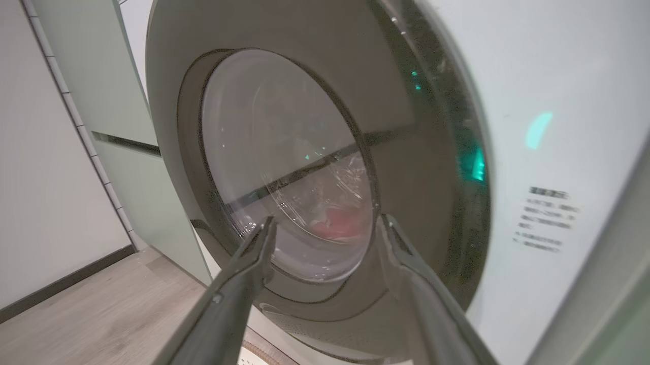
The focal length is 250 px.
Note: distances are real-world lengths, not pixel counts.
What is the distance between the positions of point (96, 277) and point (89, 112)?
64.2cm

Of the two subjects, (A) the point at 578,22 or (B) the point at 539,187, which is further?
(B) the point at 539,187

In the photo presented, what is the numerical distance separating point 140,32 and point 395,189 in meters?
0.44

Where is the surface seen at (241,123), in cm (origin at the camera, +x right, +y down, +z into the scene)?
(-11.5, -8.3, 34.4)

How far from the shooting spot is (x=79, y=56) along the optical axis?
579mm

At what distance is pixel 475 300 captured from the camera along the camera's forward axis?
0.22 m

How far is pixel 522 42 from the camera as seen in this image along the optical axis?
138mm

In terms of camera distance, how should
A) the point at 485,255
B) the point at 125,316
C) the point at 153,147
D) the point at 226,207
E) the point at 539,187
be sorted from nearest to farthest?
the point at 539,187, the point at 485,255, the point at 226,207, the point at 153,147, the point at 125,316

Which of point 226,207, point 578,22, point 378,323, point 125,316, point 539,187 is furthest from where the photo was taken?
point 125,316

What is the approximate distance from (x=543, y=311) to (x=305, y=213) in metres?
0.26

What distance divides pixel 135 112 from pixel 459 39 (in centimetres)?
57.9

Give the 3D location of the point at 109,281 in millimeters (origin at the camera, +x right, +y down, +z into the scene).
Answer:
(-802, 367, 896)

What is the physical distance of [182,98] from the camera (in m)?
0.34

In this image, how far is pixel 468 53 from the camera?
15.4cm

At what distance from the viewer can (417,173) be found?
18.6cm

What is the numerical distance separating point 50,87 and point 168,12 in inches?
32.60

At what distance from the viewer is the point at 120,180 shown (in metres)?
0.82

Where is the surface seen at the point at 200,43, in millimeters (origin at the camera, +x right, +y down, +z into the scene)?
(-136, -155, 268)

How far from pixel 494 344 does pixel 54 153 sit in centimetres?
121.7

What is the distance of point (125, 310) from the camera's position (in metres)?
0.77

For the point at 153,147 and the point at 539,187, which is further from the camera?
the point at 153,147

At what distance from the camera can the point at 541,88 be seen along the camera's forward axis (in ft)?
0.46

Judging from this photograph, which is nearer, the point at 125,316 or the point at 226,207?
the point at 226,207
